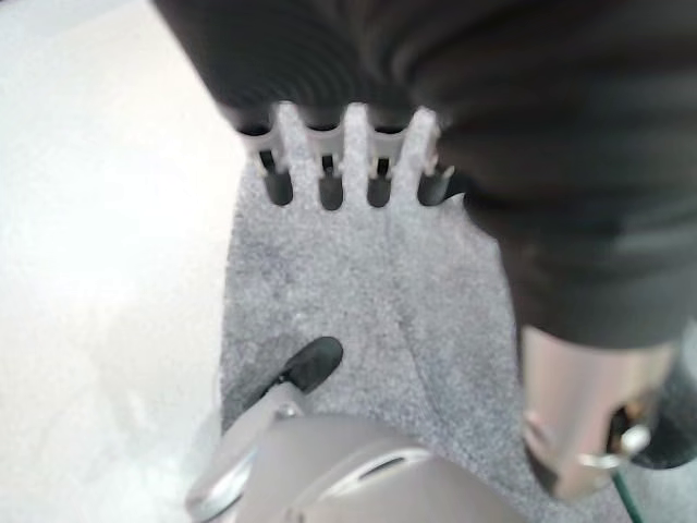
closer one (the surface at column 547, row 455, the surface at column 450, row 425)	The surface at column 547, row 455.
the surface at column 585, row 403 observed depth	6.1 cm.
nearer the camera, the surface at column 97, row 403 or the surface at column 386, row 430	The surface at column 386, row 430.
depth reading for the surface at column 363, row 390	62.8 cm.
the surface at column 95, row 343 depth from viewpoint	60.0 cm.
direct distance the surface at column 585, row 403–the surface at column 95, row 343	74.2 cm.
